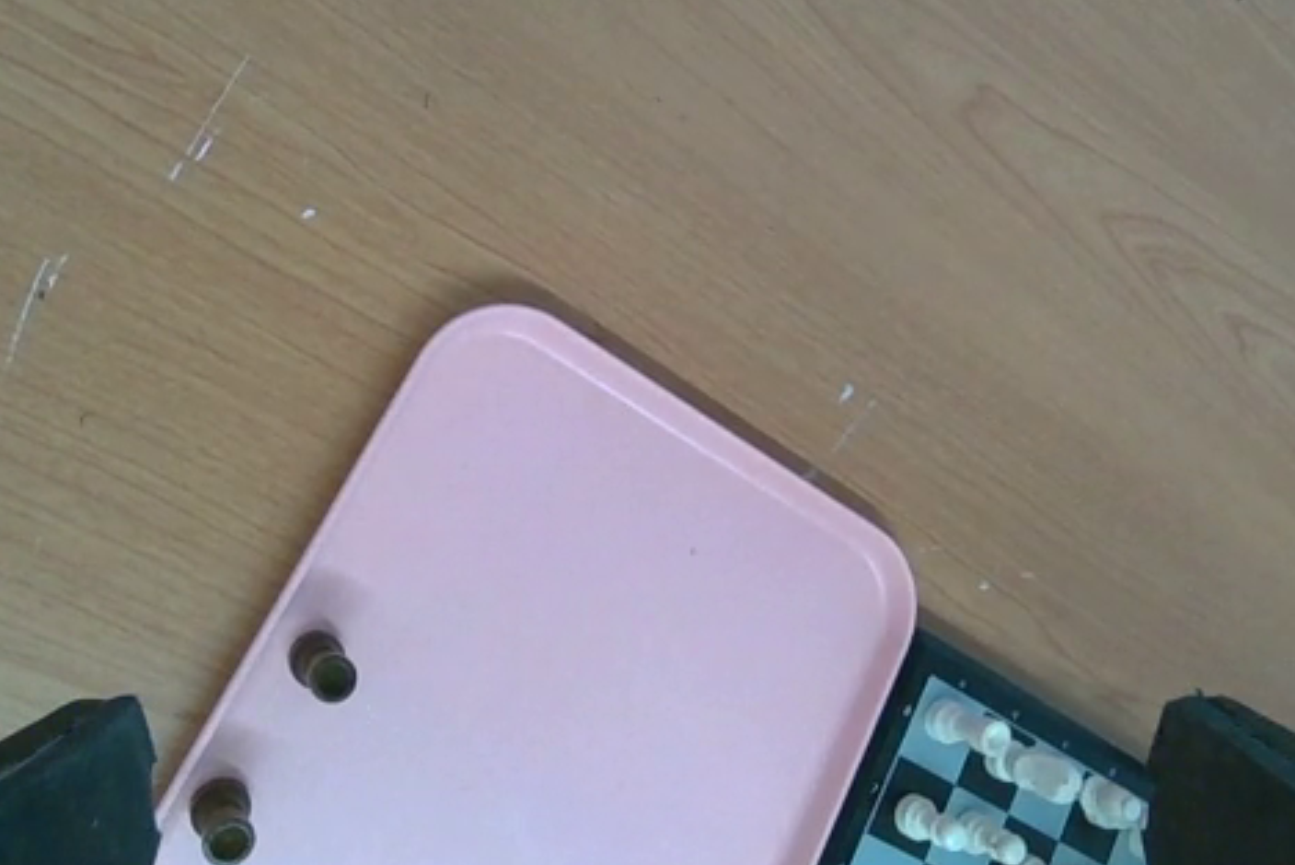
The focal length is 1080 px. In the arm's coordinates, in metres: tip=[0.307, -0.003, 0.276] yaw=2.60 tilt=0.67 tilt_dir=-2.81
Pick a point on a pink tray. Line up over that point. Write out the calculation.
Pink tray: pixel (600, 620)
Going straight down, the gripper lands at: (268, 537)
Gap right in the image: about 0.111 m
Gap up in the image: about -0.033 m
Image right, in the arm's axes = (cos(yaw), sin(yaw)) = (cos(2.60), sin(2.60)) = (-0.857, 0.516)
Image up, in the arm's axes = (-sin(yaw), cos(yaw)) = (-0.516, -0.857)
Move = gap right * image right + gap up * image up = 0.111 * (-0.857, 0.516) + (-0.033) * (-0.516, -0.857) = (-0.078, 0.086) m
Goal = tip + move = (0.307, -0.003) + (-0.078, 0.086) = (0.229, 0.083) m
Distance to move = sqrt((-0.078)^2 + 0.086^2) = 0.116 m
Already lined up (within 0.02 m)? 0.116 >= 0.02, so no
